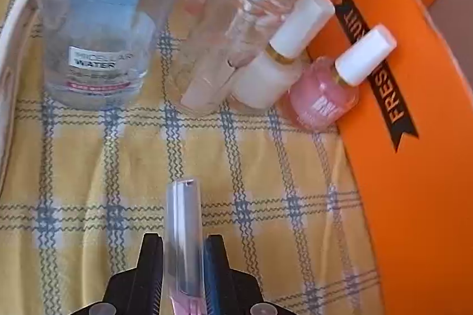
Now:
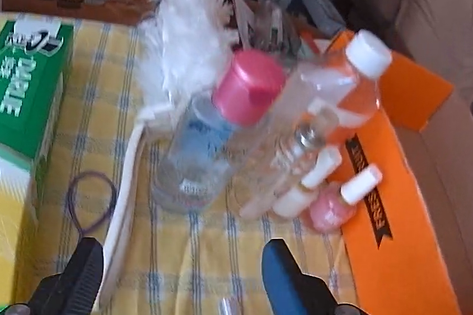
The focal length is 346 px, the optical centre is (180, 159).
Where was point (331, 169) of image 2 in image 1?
[319, 23]
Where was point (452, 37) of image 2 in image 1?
out of view
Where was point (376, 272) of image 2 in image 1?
[394, 187]
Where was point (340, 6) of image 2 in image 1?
out of view
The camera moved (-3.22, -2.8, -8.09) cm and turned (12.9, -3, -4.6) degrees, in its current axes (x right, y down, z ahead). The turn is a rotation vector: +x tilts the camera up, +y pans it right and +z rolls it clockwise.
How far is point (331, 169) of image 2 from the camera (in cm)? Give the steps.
Same point in image 1: (319, 23)
Lens distortion: too large to triangulate
Estimated depth ~ 21.4 cm
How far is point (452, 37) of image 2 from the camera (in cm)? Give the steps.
Same point in image 1: out of view, so can't triangulate
Estimated depth ~ 75.6 cm
